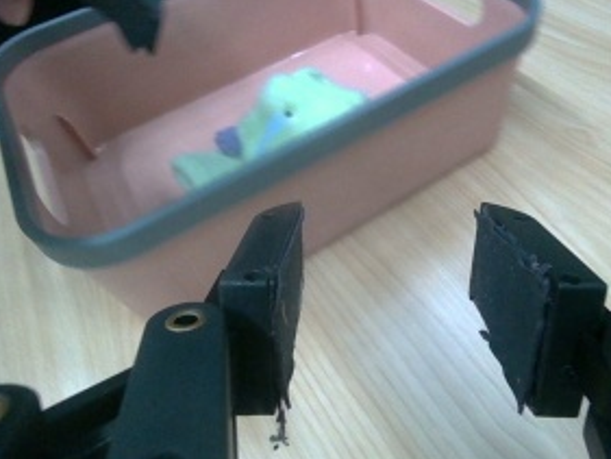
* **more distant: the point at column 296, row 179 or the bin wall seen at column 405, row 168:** the bin wall seen at column 405, row 168
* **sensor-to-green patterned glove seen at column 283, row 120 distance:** 26.4cm
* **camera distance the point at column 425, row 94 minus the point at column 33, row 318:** -6.2cm
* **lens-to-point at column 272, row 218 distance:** 9.7cm
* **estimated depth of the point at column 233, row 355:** 7.6cm
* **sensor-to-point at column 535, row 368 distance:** 7.6cm
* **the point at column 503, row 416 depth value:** 19.9cm
